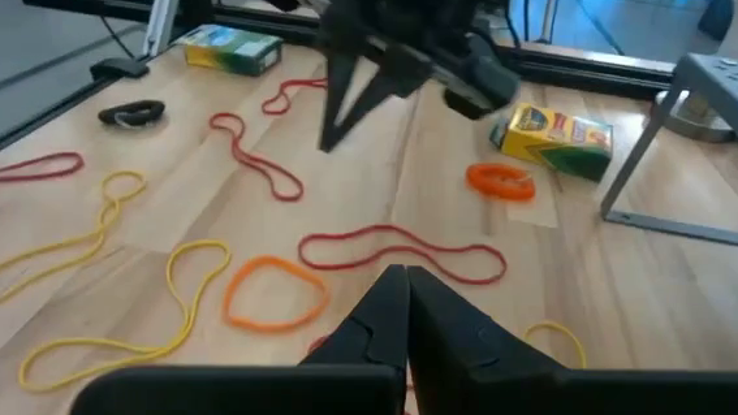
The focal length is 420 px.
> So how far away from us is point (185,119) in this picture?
about 420 mm
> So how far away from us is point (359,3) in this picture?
about 249 mm
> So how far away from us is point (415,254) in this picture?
about 302 mm
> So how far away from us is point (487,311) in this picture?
about 268 mm
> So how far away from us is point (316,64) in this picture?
about 557 mm
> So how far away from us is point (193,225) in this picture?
about 306 mm
